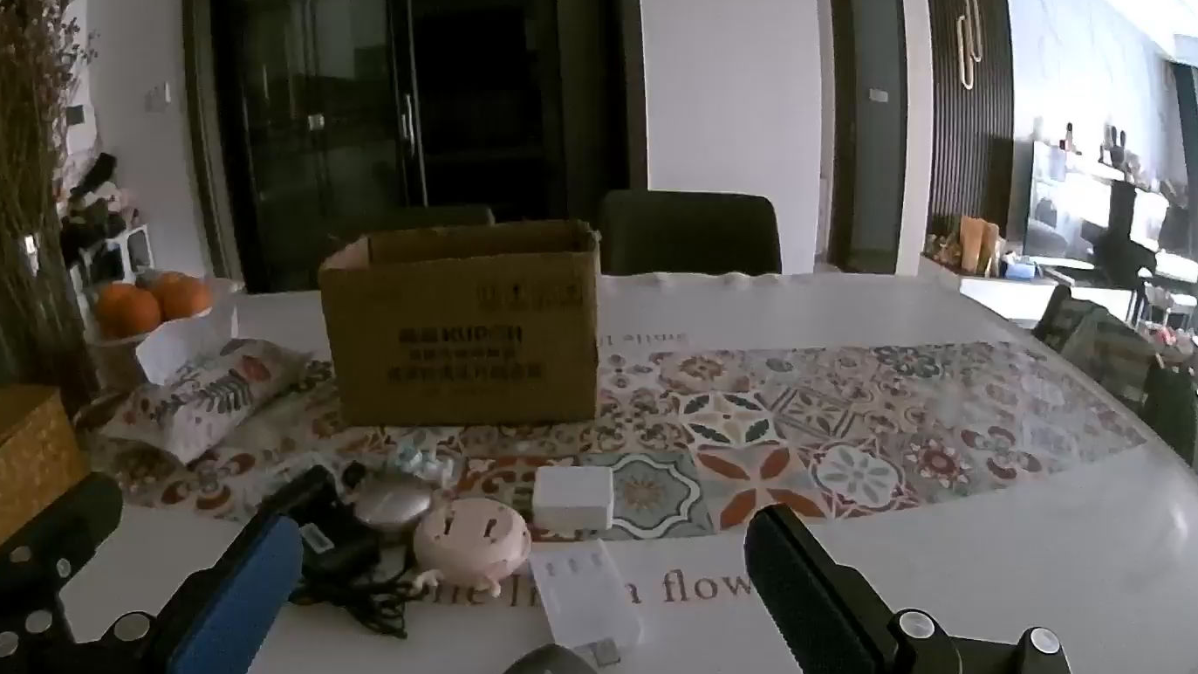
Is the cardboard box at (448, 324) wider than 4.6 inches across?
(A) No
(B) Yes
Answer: (B) Yes
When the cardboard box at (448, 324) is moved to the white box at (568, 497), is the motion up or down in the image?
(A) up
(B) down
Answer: (B) down
